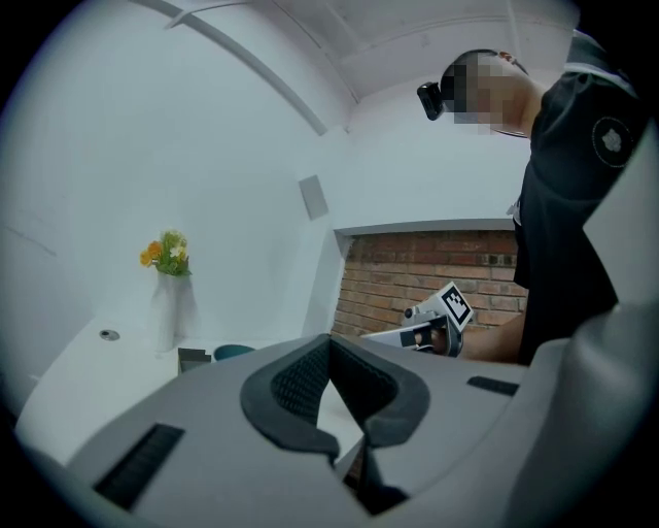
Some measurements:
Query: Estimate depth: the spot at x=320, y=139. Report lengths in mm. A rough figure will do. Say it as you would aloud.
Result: eight hundred sixty-six millimetres
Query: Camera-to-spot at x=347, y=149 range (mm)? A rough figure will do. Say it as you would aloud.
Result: nine hundred twenty-seven millimetres
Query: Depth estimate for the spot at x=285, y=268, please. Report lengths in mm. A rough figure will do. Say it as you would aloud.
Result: seven hundred sixty-eight millimetres
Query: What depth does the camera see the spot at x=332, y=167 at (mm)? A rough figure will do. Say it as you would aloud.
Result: eight hundred nine millimetres
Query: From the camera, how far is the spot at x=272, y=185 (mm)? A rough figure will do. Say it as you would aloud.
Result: six hundred eighty-six millimetres
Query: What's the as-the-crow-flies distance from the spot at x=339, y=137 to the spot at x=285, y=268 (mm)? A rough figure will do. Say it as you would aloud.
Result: nine hundred two millimetres
